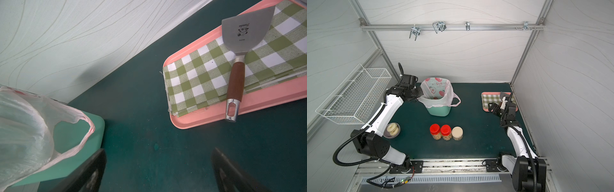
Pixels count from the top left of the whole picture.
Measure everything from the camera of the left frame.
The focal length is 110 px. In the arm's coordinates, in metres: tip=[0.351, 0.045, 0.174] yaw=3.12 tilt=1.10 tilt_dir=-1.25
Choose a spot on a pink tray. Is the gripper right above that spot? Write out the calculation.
Pink tray: at (207, 114)
Where the gripper would land: (203, 159)
Gap right in the picture ≈ 0.025 m
Gap up in the picture ≈ 0.079 m
Picture right, in the arm's axes = (cos(yaw), sin(yaw)) = (cos(3.12), sin(3.12)) = (-1.000, 0.022)
Picture up, in the arm's axes = (-sin(yaw), cos(yaw)) = (-0.022, -1.000)
Move = gap right · picture right + gap up · picture up = 0.025 · (-1.000, 0.022) + 0.079 · (-0.022, -1.000) = (-0.027, -0.078) m
Goal = tip + move = (0.351, 0.045) + (-0.027, -0.078) = (0.324, -0.033) m
Distance to move = √((-0.027)² + (-0.078)²) = 0.083 m
Lined up (within 0.02 m)? 0.083 ≥ 0.02, so no
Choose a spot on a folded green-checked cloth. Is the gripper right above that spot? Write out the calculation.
Folded green-checked cloth: at (199, 73)
Where the gripper would land: (203, 159)
Gap right in the picture ≈ 0.029 m, ignoring height (the point only appears left of the landing spot because of the viewpoint)
Gap up in the picture ≈ 0.180 m
Picture right, in the arm's axes = (cos(yaw), sin(yaw)) = (cos(3.12), sin(3.12)) = (-1.000, 0.022)
Picture up, in the arm's axes = (-sin(yaw), cos(yaw)) = (-0.022, -1.000)
Move = gap right · picture right + gap up · picture up = 0.029 · (-1.000, 0.022) + 0.180 · (-0.022, -1.000) = (-0.033, -0.179) m
Goal = tip + move = (0.351, 0.045) + (-0.033, -0.179) = (0.318, -0.134) m
Distance to move = √((-0.033)² + (-0.179)²) = 0.182 m
Lined up (within 0.02 m)? 0.182 ≥ 0.02, so no
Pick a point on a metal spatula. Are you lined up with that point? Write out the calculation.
Metal spatula: at (239, 33)
Where the gripper would land: (203, 159)
Gap right in the picture ≈ 0.131 m
Gap up in the picture ≈ 0.230 m
Picture right, in the arm's axes = (cos(yaw), sin(yaw)) = (cos(3.12), sin(3.12)) = (-1.000, 0.022)
Picture up, in the arm's axes = (-sin(yaw), cos(yaw)) = (-0.022, -1.000)
Move = gap right · picture right + gap up · picture up = 0.131 · (-1.000, 0.022) + 0.230 · (-0.022, -1.000) = (-0.136, -0.227) m
Goal = tip + move = (0.351, 0.045) + (-0.136, -0.227) = (0.215, -0.182) m
Distance to move = √((-0.136)² + (-0.227)²) = 0.265 m
Lined up (within 0.02 m)? 0.265 ≥ 0.02, so no
